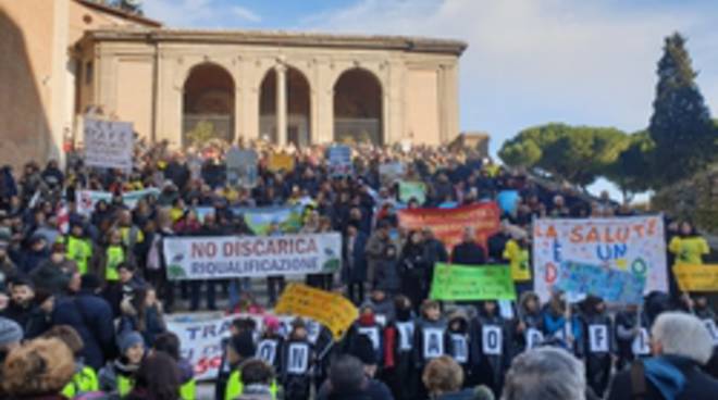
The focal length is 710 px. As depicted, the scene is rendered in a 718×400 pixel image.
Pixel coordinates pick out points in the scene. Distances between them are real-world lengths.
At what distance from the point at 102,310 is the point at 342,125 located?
33900 millimetres

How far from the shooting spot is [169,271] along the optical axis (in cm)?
1199

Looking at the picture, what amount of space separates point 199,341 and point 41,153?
49.3ft

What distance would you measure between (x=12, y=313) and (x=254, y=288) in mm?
6836

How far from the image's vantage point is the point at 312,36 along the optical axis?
37938mm

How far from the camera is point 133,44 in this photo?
1462 inches

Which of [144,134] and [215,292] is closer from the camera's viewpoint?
[215,292]

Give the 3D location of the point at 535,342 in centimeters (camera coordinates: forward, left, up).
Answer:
(934, -234, -189)

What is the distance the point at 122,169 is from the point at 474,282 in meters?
11.1

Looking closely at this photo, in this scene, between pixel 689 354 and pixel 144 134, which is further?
pixel 144 134

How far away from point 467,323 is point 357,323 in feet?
4.91

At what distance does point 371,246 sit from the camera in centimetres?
1212

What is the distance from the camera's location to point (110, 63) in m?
36.8

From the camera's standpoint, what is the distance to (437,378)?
17.0ft

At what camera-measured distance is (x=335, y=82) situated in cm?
3944

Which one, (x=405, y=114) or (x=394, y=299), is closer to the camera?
(x=394, y=299)

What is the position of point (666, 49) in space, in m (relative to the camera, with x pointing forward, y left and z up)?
(47.28, -20.58, 10.09)

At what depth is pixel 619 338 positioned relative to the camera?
393 inches

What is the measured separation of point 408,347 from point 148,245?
5.14 m

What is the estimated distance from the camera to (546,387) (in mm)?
2621

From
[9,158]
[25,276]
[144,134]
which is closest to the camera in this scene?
[25,276]

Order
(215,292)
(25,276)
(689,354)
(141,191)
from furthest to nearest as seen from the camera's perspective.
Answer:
(141,191)
(215,292)
(25,276)
(689,354)

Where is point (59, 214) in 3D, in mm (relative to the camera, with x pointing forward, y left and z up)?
(14125, 5996, -294)
